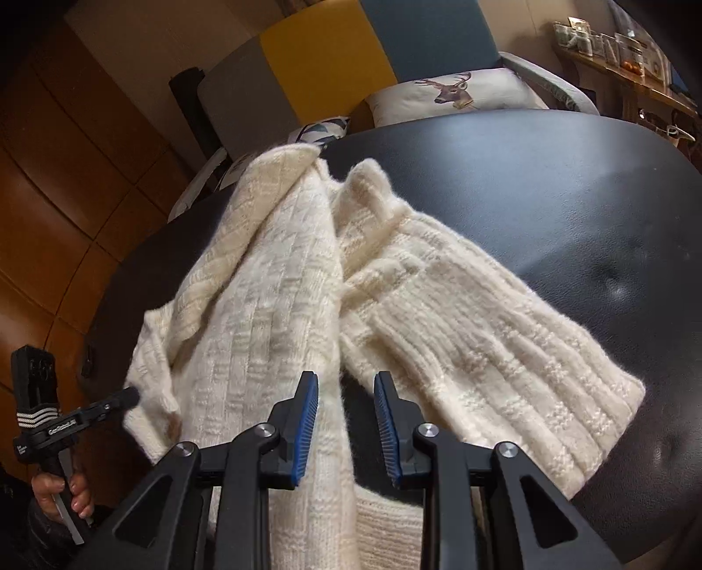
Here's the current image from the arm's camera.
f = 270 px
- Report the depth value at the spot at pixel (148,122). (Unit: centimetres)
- It's 95.0 cm away.
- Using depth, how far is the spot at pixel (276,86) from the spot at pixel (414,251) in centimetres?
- ~91.0 cm
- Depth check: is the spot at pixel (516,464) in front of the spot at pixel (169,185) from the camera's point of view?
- yes
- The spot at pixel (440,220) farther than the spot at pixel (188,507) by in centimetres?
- by 19.0 cm
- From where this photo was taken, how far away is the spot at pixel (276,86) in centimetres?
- I'd say 68.0 cm.
